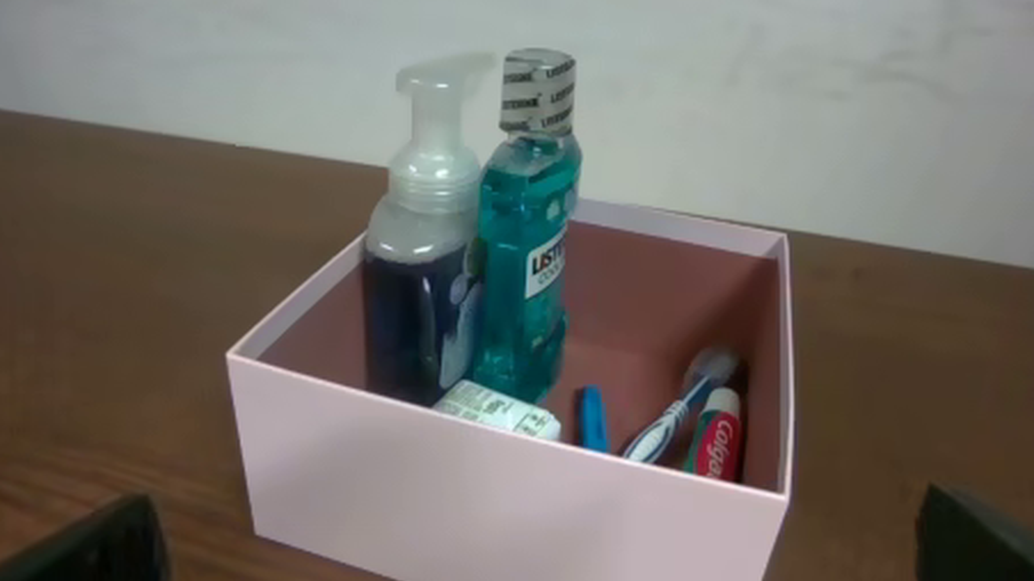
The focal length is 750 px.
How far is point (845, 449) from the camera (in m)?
0.38
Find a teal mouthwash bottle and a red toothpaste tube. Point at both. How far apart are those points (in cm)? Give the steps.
Teal mouthwash bottle: pixel (531, 174), depth ≈ 31.5 cm
Red toothpaste tube: pixel (714, 456), depth ≈ 34.2 cm
Offset in the image plane ≈ 15.2 cm
Depth offset = 34.2 - 31.5 = 2.7 cm
Distance = √(offset in the image plane² + depth offset²) = √(15.2² + 2.7²) = 15.4 cm
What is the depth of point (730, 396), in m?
0.37
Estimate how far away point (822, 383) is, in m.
0.42
